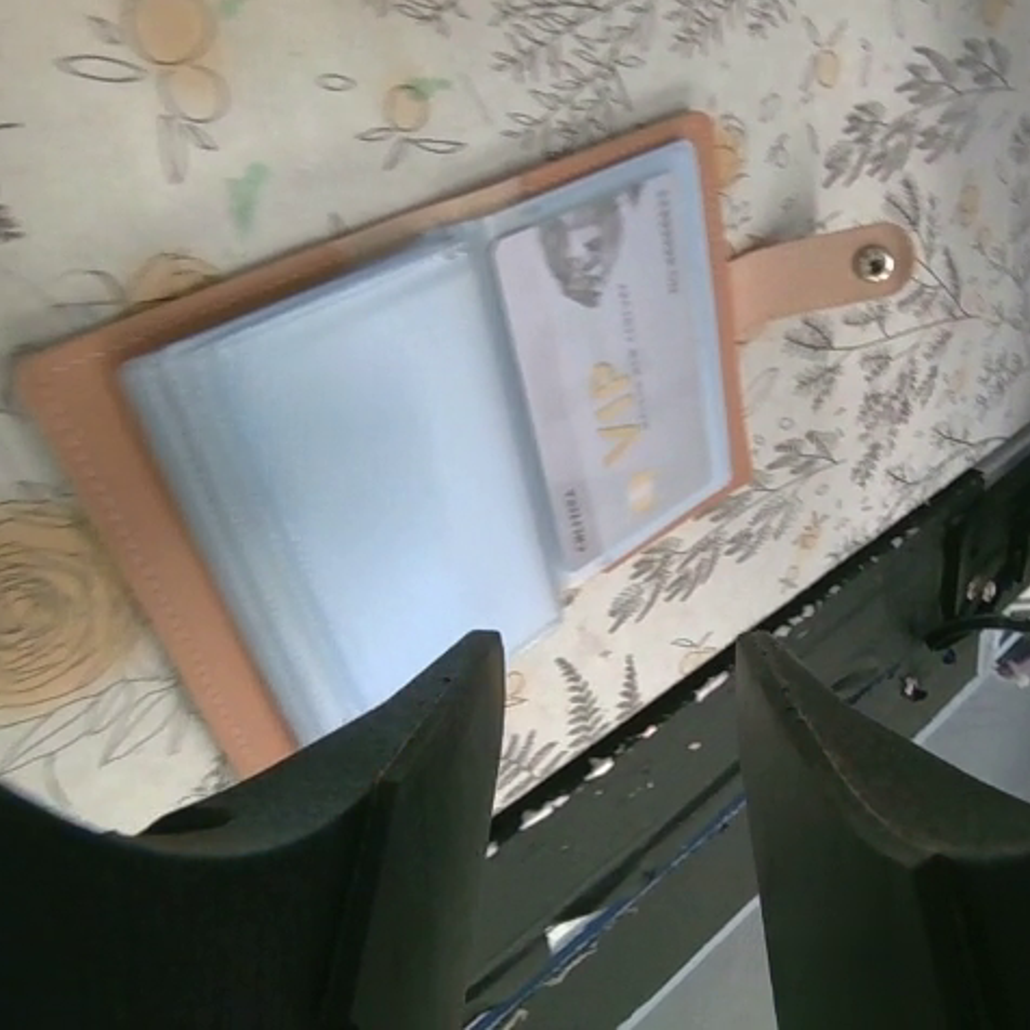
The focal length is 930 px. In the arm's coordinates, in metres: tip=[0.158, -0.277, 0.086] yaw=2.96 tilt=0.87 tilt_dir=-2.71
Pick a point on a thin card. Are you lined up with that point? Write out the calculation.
Thin card: pixel (602, 314)
Spot straight below the gripper: (409, 520)
Gap right in the image: about 0.056 m
Gap up in the image: about 0.034 m
Image right, in the arm's axes = (cos(yaw), sin(yaw)) = (cos(2.96), sin(2.96)) = (-0.984, 0.181)
Image up, in the arm's axes = (-sin(yaw), cos(yaw)) = (-0.181, -0.984)
Move = gap right * image right + gap up * image up = 0.056 * (-0.984, 0.181) + 0.034 * (-0.181, -0.984) = (-0.061, -0.023) m
Target = tip + move = (0.158, -0.277) + (-0.061, -0.023) = (0.097, -0.300) m
Length of the move = sqrt((-0.061)^2 + (-0.023)^2) = 0.065 m
Lined up (within 0.02 m)? 0.065 >= 0.02, so no
